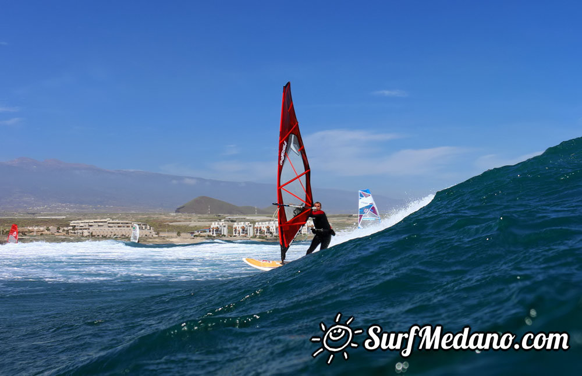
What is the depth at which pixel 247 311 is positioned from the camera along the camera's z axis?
4988 mm

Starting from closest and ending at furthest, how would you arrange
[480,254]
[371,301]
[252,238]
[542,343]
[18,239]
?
[542,343] → [371,301] → [480,254] → [18,239] → [252,238]

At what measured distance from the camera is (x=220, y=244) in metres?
46.7

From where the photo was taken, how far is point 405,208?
19.4 m

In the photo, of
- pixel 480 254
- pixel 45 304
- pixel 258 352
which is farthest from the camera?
pixel 45 304

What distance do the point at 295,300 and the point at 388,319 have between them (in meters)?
1.64

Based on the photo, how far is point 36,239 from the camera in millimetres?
56219

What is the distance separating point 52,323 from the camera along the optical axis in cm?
632

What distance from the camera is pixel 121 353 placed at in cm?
397

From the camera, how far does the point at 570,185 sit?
843 centimetres

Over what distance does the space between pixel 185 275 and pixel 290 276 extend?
26.8 ft

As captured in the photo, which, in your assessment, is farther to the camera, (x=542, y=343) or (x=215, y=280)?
(x=215, y=280)

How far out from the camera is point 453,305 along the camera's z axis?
3.81m

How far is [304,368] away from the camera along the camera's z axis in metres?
2.95

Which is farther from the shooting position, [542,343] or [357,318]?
[357,318]

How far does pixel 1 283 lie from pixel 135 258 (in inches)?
458

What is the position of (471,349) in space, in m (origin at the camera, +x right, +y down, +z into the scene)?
(1.25, 1.12, 2.83)

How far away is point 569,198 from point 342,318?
5893 millimetres

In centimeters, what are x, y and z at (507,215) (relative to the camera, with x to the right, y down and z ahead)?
(367, 46, 693)

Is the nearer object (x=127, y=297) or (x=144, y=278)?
(x=127, y=297)

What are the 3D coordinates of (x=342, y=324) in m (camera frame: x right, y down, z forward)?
(0.48, 1.28, 3.82)

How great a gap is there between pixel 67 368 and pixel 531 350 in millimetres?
3981

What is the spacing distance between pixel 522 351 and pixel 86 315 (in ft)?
20.8
